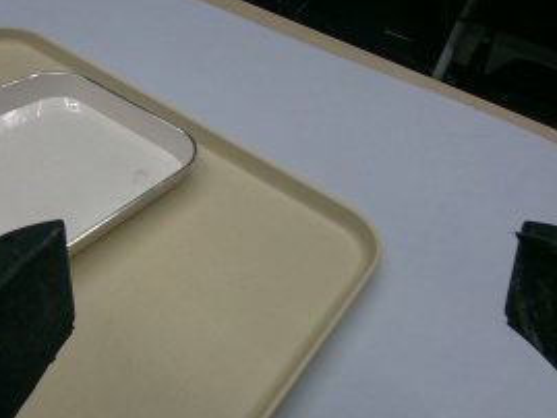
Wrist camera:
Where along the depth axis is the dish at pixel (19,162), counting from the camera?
274 millimetres.
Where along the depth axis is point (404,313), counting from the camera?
249 millimetres.
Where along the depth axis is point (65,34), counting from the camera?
417 millimetres.
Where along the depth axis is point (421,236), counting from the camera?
297 millimetres.
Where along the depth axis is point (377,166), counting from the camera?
349 millimetres.
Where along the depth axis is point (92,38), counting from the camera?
420 millimetres.
